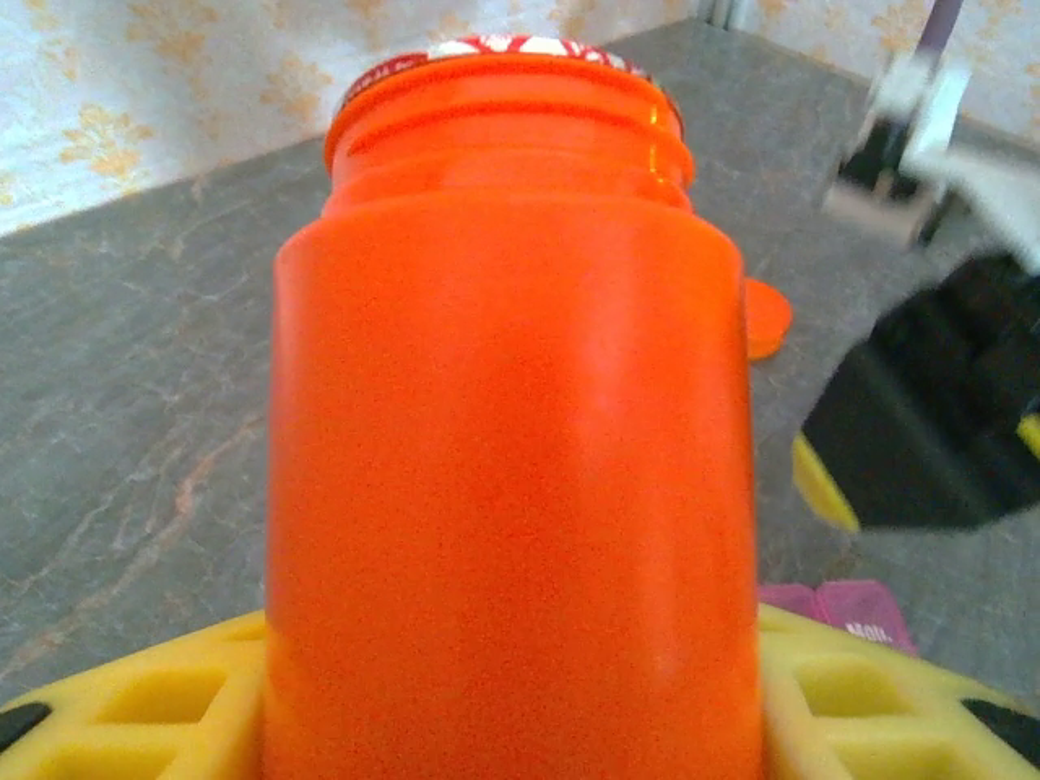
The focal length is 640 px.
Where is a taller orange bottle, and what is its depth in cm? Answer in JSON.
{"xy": [511, 567], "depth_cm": 5.2}
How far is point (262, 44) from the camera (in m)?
0.47
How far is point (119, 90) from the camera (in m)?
0.43
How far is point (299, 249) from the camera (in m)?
0.06
